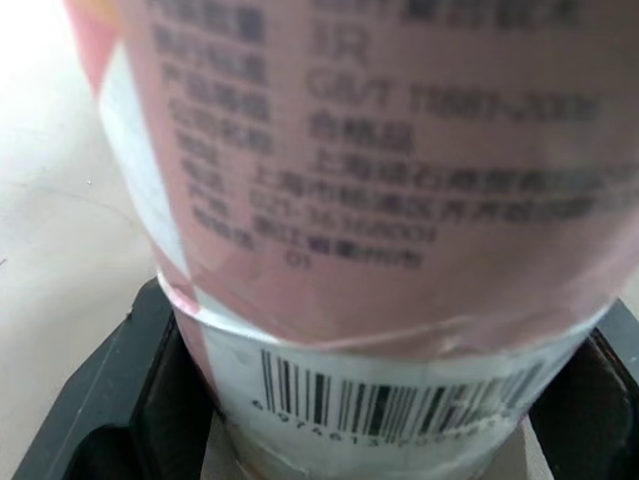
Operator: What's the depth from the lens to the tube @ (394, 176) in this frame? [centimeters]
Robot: 4.1
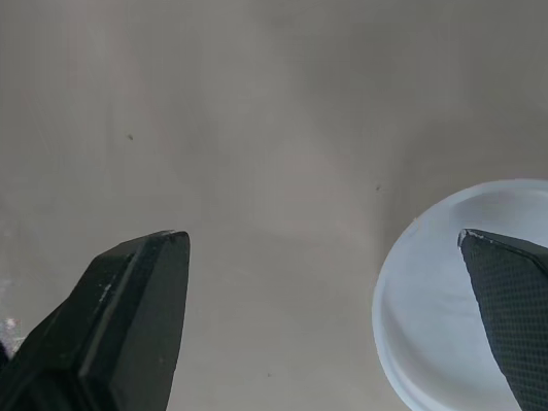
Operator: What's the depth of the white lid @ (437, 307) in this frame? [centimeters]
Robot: 10.5
